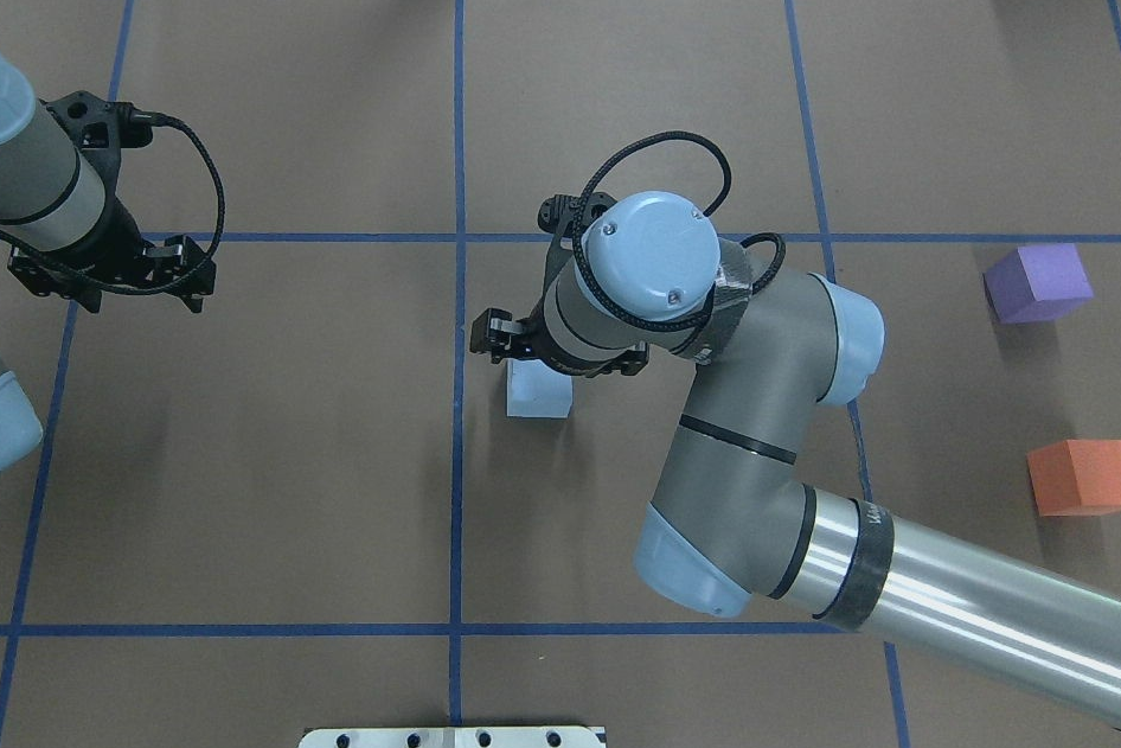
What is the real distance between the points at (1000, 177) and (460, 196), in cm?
61.0
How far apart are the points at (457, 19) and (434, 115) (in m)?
0.143
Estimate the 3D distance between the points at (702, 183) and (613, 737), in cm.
57.7
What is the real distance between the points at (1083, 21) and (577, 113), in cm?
64.3
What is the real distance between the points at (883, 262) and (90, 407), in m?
0.840
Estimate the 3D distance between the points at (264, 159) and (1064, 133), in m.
0.914
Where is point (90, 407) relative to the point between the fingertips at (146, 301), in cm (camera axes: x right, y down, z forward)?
-8.9, 10.2, 8.4
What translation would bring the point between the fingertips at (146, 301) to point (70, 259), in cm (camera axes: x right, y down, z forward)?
1.2, -2.3, -16.2
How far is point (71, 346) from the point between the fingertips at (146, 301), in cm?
16.9
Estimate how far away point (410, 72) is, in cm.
97.5
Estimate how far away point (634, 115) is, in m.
0.957
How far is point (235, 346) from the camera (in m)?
0.853
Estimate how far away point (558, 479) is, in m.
0.808
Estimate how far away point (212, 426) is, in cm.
82.3
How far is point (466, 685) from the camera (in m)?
0.739
